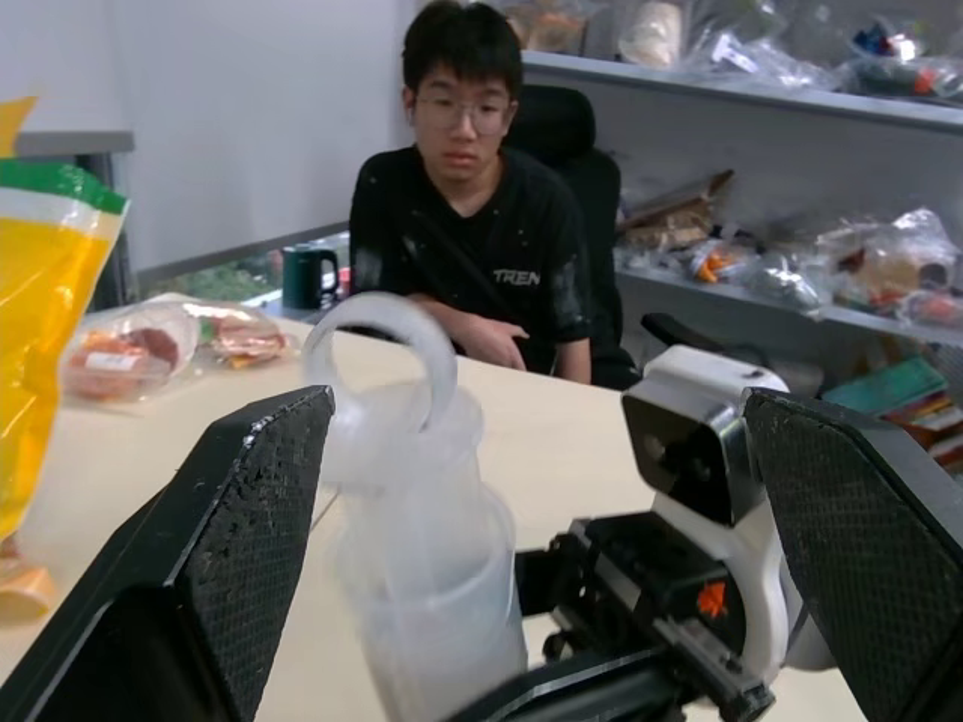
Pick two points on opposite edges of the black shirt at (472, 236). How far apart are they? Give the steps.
Real size: about 42.8 cm
Edges: (357, 185), (588, 289)
Apparent size = sqrt((588 - 357)^2 + (289 - 185)^2) = 253 px
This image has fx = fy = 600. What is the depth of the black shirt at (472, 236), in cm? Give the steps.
Depth = focal length * real size / apparent size = 600 * 42.8 / 253 = 101.5 cm
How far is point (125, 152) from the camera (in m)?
0.866
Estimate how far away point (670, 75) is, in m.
1.320
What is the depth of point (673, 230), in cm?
149.1
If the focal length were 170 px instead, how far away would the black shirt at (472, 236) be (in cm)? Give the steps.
Depth = focal length * real size / apparent size = 170 * 42.8 / 253 = 28.8 cm
